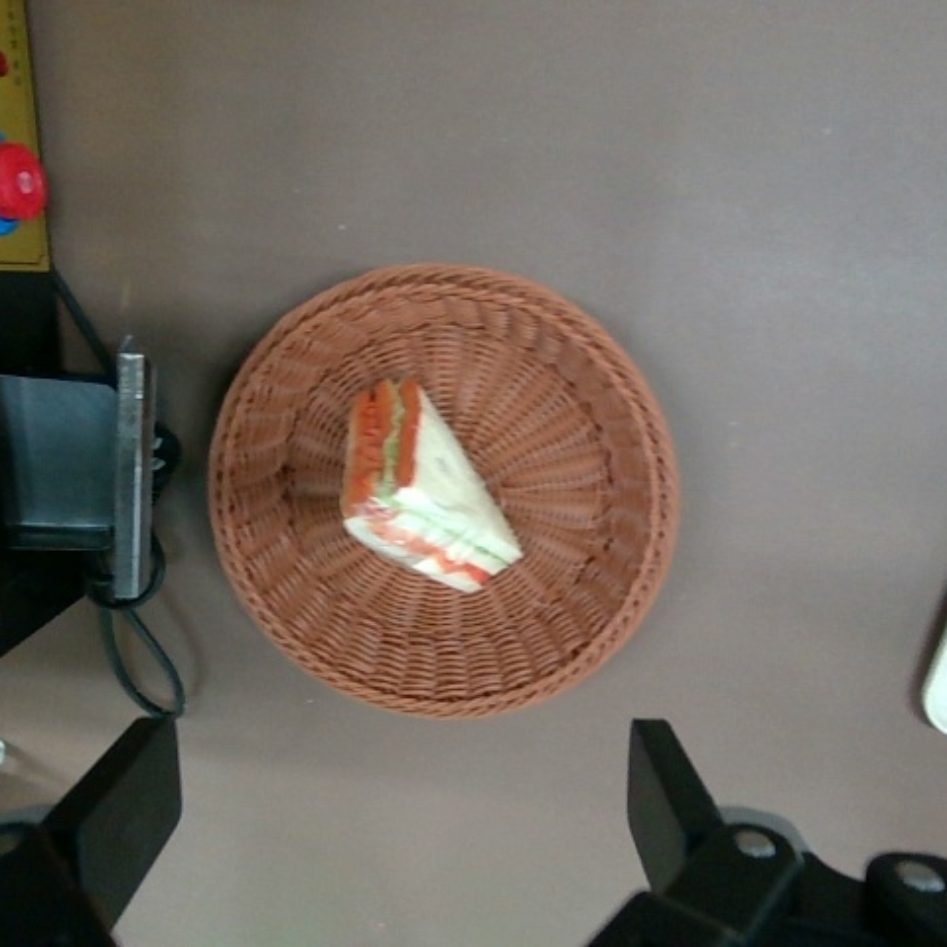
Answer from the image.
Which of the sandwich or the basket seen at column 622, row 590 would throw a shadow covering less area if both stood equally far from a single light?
the sandwich
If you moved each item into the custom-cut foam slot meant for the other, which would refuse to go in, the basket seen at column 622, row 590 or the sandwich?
the basket
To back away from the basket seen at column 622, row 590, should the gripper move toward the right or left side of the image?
left
